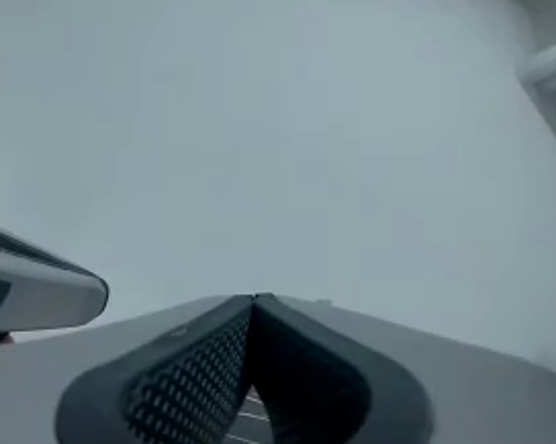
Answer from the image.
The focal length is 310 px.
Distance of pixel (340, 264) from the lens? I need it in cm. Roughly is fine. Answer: around 114 centimeters
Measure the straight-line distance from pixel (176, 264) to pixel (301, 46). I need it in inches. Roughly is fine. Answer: around 38 inches
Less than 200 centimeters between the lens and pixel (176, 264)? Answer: yep
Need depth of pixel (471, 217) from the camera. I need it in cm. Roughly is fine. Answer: around 129 centimeters
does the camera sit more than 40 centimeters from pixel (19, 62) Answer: yep
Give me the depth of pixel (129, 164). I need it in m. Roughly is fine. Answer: around 0.97 meters
